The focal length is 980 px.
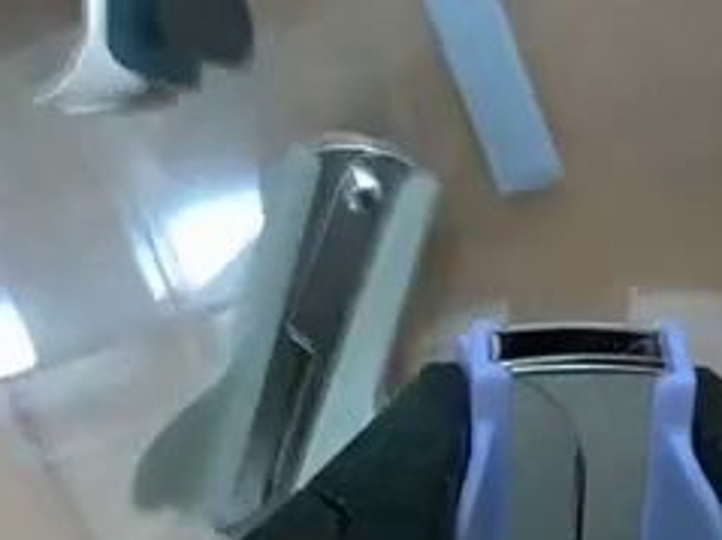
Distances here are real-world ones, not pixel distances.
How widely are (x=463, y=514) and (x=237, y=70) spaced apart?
0.076 m

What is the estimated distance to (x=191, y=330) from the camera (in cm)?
15.3

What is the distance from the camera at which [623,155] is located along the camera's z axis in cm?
13.0

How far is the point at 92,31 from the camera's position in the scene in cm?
11.2

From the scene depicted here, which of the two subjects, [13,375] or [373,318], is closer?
[373,318]

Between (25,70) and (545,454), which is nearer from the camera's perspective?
(545,454)

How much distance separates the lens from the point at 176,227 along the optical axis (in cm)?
14.8

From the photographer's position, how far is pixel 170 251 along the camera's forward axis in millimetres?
150

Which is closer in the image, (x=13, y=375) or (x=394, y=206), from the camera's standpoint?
(x=394, y=206)

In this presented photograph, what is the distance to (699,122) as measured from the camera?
126mm

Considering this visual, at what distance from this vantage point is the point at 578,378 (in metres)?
0.090

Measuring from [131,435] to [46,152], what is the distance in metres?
0.047

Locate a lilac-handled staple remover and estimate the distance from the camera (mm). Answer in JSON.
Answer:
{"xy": [557, 523], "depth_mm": 94}

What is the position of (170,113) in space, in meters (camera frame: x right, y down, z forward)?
(-0.027, -0.022, 0.143)

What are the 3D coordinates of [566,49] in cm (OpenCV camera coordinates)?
(2.7, -2.9, 12.7)

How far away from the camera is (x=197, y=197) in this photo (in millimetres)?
146

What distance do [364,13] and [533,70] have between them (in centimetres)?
2.4

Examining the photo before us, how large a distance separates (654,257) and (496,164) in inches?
1.01
